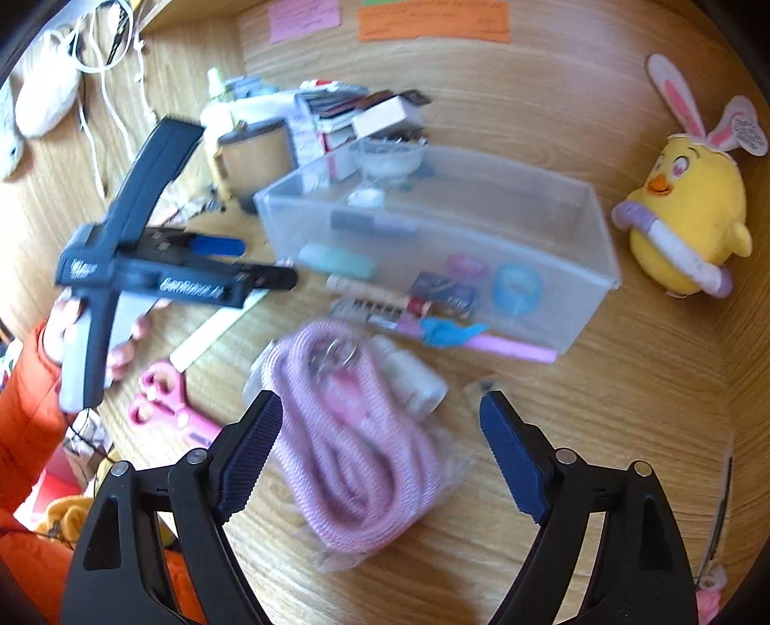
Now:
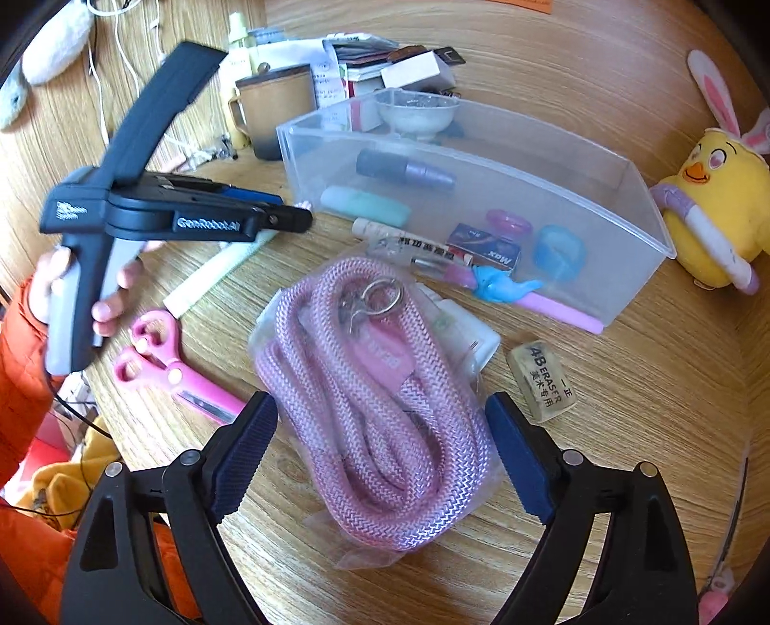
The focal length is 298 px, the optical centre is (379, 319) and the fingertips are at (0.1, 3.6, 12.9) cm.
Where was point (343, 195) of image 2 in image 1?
[318, 252]
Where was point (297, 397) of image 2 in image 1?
[281, 434]
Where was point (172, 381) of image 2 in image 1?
[180, 424]
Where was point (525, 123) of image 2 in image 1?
[488, 161]
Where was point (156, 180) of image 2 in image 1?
[154, 239]
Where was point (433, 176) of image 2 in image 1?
[398, 226]
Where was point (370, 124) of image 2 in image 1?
[345, 172]
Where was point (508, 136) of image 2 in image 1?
[473, 174]
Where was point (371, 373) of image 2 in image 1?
[337, 414]
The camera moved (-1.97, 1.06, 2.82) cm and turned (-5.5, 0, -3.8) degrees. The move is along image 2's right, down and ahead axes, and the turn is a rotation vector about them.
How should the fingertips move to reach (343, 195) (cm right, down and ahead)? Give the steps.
Match in image 1: (318, 252)
Lens distortion: too large to triangulate
Depth by eye ≈ 19.8 cm
Right of the camera ≈ -2.5 cm
Down from the camera ≈ -8.8 cm
From the fingertips = (right, down, depth) - fingertips = (-2.5, -8.8, 19.8) - (0.1, 3.6, 12.9) = (-2.6, -12.4, 6.9) cm
Between the fingers? no
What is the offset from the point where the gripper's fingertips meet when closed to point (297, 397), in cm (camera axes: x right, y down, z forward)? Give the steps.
Match in image 1: (281, 434)
Lens distortion: too large to triangulate
Depth by eye ≈ 11.0 cm
Right of the camera ≈ -3.2 cm
Down from the camera ≈ 3.0 cm
From the fingertips = (right, down, depth) - fingertips = (-3.2, 3.0, 11.0) - (0.1, 3.6, 12.9) = (-3.3, -0.6, -1.9) cm
Between the fingers? maybe
